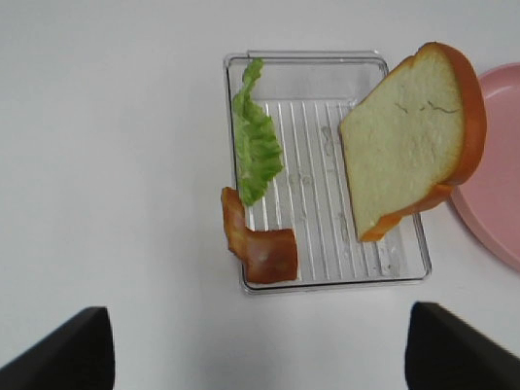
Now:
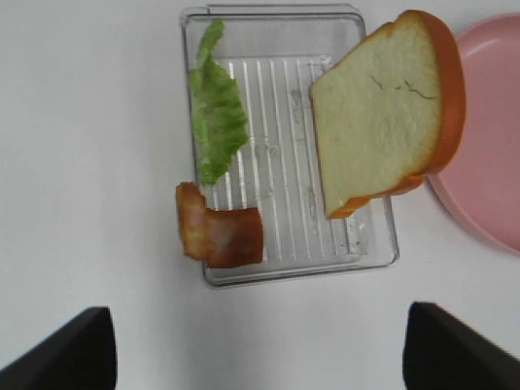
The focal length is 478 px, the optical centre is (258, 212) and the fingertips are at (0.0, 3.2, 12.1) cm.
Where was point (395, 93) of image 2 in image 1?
[420, 114]
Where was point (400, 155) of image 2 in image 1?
[428, 167]
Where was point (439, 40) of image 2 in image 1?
[457, 63]
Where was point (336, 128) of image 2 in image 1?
[365, 156]
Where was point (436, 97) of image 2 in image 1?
[458, 110]
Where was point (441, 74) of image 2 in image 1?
[461, 90]
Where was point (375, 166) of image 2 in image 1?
[404, 182]
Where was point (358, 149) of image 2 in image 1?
[387, 170]
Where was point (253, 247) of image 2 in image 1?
[288, 265]
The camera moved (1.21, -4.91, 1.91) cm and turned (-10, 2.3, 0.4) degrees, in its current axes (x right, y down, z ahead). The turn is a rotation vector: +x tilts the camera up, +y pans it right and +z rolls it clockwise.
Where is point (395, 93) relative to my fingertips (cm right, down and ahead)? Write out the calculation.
Match in image 1: (420, 114)
Lens distortion: small
With the camera's turn undone = (420, 114) rotated by (10, -2.3, -0.4) degrees = (406, 24)
Disparity in y = 24 − 93 = -69 px
Pixels from centre = 24 − 212 = -188 px
Depth = (focal length × move down − pixels from centre × move ahead) / disparity = (478 × (-4.91) − (-188) × 1.91) / (-69) = (-2346.98 − (-359.08)) / (-69) = -1987.9 / (-69) = 28.8 cm
Right of the camera = (x − centre x) × depth / focal length = (395 − 258) × 28.8 / 478 = 8.3 cm
Down from the camera = (y − centre y) × depth / focal length = (93 − 212) × 28.8 / 478 = -7.2 cm
From the fingertips = (right, down, depth) − fingertips = (8.3, -7.2, 28.8) − (0.0, 3.2, 12.1) = (8.3, -10.4, 16.7) cm
Between the fingers? no
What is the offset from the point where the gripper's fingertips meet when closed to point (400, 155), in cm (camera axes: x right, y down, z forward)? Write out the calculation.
Match in image 1: (428, 167)
Lens distortion: small
With the camera's turn undone = (428, 167) rotated by (10, -2.3, -0.4) degrees = (411, 81)
Disparity in y = 81 − 155 = -74 px
Pixels from centre = 81 − 212 = -131 px
Depth = (focal length × move down − pixels from centre × move ahead) / disparity = (478 × (-4.91) − (-131) × 1.91) / (-74) = (-2346.98 − (-250.21)) / (-74) = -2096.77 / (-74) = 28.3 cm
Right of the camera = (x − centre x) × depth / focal length = (400 − 258) × 28.3 / 478 = 8.4 cm
Down from the camera = (y − centre y) × depth / focal length = (155 − 212) × 28.3 / 478 = -3.4 cm
From the fingertips = (right, down, depth) − fingertips = (8.4, -3.4, 28.3) − (0.0, 3.2, 12.1) = (8.4, -6.6, 16.2) cm
Between the fingers? no
